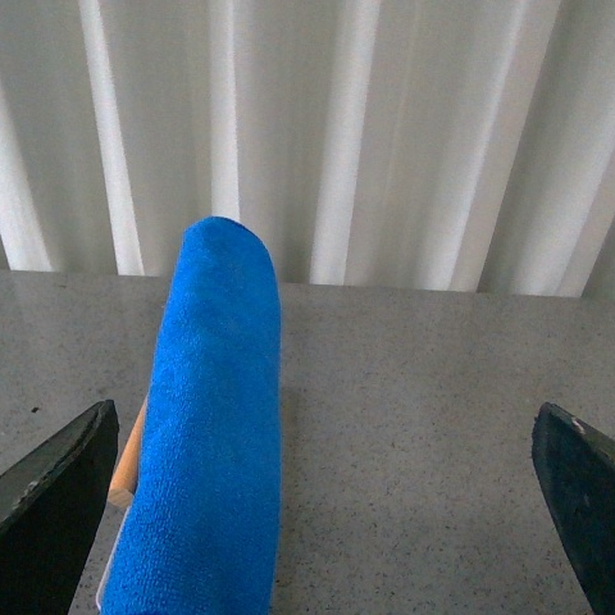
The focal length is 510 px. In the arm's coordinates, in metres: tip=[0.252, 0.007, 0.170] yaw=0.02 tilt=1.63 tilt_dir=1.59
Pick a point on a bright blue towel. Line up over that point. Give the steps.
Bright blue towel: at (195, 551)
Where the gripper would land: below the image
Error right in the image ≈ -0.039 m
Error up in the image ≈ 0.072 m
Image right, in the arm's axes = (cos(yaw), sin(yaw)) = (cos(0.02), sin(0.02)) = (1.000, 0.020)
Image up, in the arm's axes = (-sin(yaw), cos(yaw)) = (-0.020, 1.000)
Move = error right * image right + error up * image up = -0.039 * (1.000, 0.020) + 0.072 * (-0.020, 1.000) = (-0.040, 0.071) m
Goal = tip + move = (0.252, 0.007) + (-0.040, 0.071) = (0.212, 0.078) m
Length of the move = sqrt((-0.040)^2 + 0.071^2) = 0.081 m
Lined up to begin with (within 0.02 m)? 0.081 >= 0.02, so no
